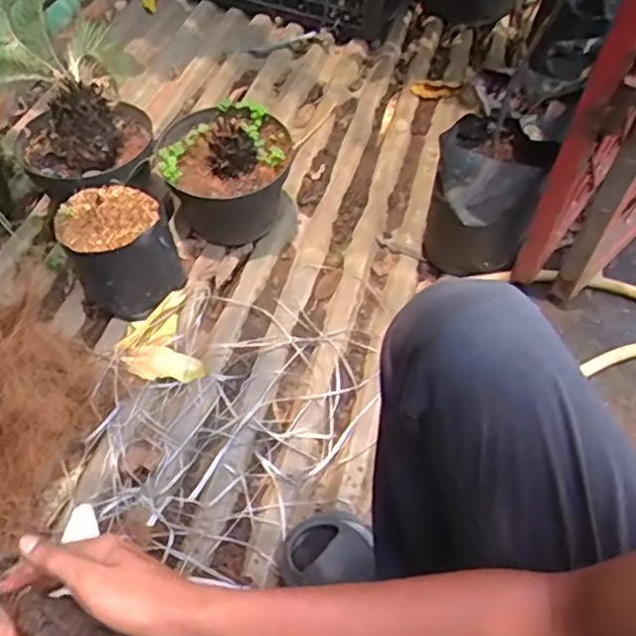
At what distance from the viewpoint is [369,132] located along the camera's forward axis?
1326 mm

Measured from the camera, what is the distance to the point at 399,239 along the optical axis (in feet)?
3.71

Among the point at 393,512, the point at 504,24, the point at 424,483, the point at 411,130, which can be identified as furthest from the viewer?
the point at 504,24

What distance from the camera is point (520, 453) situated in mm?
419

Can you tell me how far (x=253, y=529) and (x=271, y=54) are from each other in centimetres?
110.3

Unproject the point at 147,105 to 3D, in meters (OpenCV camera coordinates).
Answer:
(-0.350, -0.436, 1.315)

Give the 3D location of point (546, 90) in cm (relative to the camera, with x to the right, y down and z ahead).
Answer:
(38.7, -38.6, 108.8)

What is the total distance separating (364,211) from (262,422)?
479 millimetres

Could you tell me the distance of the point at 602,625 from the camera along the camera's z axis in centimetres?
38.9

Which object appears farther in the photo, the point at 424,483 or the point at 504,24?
the point at 504,24

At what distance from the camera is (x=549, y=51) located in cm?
118.0

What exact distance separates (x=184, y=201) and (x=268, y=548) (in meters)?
0.54

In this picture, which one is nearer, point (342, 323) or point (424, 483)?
point (424, 483)

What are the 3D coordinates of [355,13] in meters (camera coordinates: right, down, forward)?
(0.086, -0.701, 1.473)

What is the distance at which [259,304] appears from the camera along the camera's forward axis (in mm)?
1015

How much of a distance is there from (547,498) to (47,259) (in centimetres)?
85.1

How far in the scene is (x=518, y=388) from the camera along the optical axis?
16.32 inches

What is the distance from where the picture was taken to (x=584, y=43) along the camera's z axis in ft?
3.85

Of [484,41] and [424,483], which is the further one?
[484,41]

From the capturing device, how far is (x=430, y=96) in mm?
1388

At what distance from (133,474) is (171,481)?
0.05 m

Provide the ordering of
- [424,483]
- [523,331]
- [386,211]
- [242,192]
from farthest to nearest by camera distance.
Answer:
[386,211] → [242,192] → [424,483] → [523,331]

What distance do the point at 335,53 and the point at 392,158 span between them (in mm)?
415
